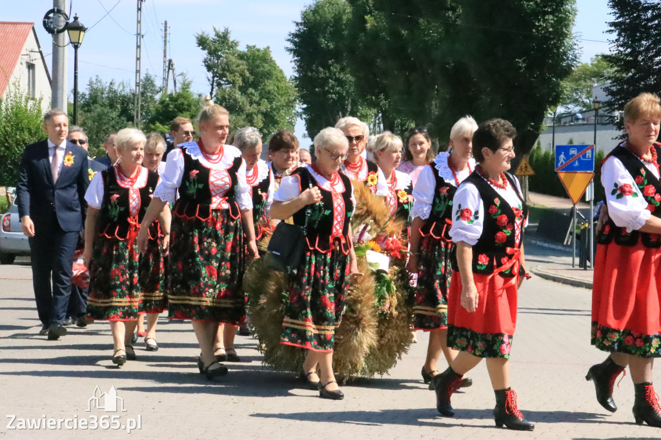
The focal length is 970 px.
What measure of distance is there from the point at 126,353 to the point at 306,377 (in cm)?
179

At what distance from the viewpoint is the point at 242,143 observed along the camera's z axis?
890cm

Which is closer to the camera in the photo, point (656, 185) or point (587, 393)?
point (656, 185)

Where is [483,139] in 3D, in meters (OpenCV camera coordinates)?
(0.90, -0.48, 5.71)

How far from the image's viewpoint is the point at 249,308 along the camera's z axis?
23.8 ft

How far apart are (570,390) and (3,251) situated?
14.8 meters

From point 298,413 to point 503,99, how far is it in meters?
32.2

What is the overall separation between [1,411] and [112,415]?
670mm

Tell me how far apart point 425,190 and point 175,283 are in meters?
1.98

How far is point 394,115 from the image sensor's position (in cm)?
5116

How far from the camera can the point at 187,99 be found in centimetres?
4338

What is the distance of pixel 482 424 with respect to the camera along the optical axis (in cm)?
585

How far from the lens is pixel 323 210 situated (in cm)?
656

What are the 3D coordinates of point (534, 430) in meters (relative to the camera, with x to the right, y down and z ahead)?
(1.20, 1.23, 5.69)

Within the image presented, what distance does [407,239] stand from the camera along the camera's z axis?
7.72 m

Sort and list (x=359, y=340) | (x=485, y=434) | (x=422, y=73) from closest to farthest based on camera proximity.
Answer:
(x=485, y=434) → (x=359, y=340) → (x=422, y=73)

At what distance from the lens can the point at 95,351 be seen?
28.2 ft

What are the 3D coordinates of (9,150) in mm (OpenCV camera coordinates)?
(-12063, -2606, 36531)

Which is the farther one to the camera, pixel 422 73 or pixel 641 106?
pixel 422 73

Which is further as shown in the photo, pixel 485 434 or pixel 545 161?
pixel 545 161

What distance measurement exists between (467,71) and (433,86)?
14.5ft

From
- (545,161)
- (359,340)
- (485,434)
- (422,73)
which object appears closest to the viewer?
(485,434)

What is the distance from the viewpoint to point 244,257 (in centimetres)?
746
